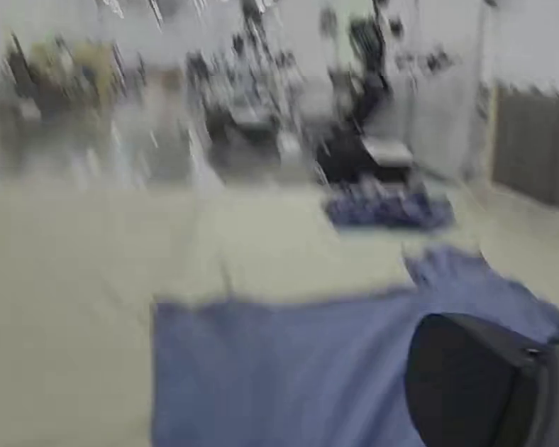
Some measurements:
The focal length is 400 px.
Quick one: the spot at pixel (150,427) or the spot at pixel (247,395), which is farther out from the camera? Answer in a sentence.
Measured from the camera, the farther of the spot at pixel (247,395) and the spot at pixel (150,427) is the spot at pixel (247,395).

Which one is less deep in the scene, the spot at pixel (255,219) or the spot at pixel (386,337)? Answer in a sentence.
For the spot at pixel (255,219) versus the spot at pixel (386,337), closer to the camera is the spot at pixel (386,337).

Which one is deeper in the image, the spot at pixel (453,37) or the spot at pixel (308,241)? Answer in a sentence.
Out of the spot at pixel (308,241) and the spot at pixel (453,37), the one further from the camera is the spot at pixel (453,37).

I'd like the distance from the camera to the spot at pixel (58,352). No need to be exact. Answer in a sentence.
The z-distance from the camera to the spot at pixel (58,352) is 18 inches.

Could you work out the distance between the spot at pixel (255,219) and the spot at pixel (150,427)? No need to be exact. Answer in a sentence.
From the spot at pixel (255,219) to the spot at pixel (150,427) it is 32 inches.

